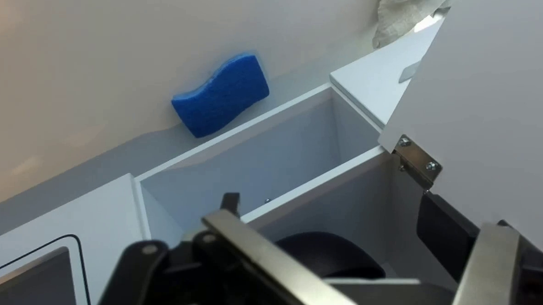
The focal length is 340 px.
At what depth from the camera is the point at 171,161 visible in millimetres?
369

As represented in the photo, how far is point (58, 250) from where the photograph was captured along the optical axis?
1.029 ft

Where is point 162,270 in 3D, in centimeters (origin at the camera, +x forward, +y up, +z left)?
(9.4, -3.3, 3.1)

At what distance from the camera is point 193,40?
0.357m

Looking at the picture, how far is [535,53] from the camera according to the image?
20.3cm

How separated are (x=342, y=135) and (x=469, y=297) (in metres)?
0.350

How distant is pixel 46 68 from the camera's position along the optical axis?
319 millimetres

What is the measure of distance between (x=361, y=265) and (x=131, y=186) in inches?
9.33

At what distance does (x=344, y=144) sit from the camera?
42.6 centimetres

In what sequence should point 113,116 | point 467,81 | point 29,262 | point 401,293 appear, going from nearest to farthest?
point 401,293 < point 467,81 < point 29,262 < point 113,116

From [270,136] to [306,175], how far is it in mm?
96

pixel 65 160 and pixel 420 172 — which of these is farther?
pixel 65 160

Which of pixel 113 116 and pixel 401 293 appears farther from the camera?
pixel 113 116

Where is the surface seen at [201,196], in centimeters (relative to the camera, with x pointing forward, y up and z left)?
(41.1, -5.5, 8.7)

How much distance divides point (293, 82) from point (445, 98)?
0.712 feet

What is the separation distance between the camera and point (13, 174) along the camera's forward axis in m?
0.373

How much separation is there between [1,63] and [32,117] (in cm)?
6.0

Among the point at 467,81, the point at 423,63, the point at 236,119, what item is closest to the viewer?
the point at 467,81

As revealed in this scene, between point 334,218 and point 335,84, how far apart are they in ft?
0.485

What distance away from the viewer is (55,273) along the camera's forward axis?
1.001ft

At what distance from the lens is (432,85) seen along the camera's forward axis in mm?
266

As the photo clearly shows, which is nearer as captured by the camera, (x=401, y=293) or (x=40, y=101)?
(x=401, y=293)

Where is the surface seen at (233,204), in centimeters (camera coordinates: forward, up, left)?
(14.2, -2.2, 1.6)
